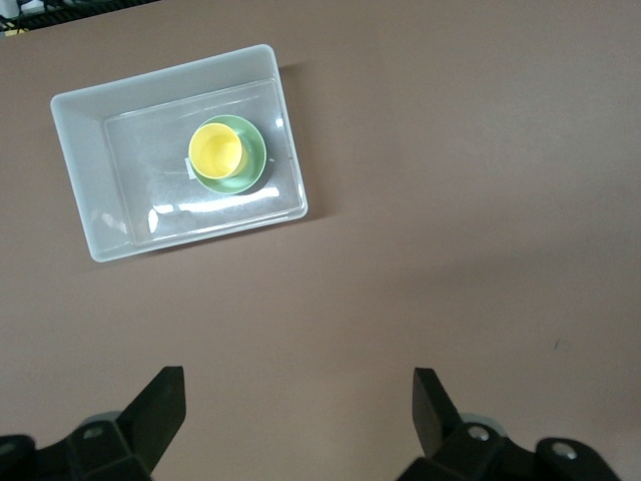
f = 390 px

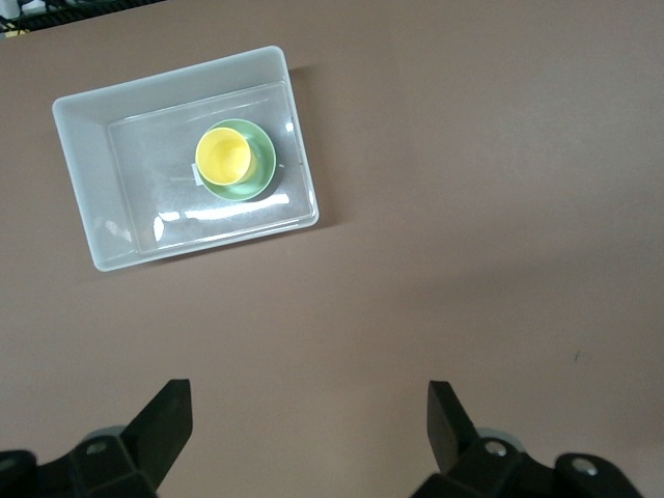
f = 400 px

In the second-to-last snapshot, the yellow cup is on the left.
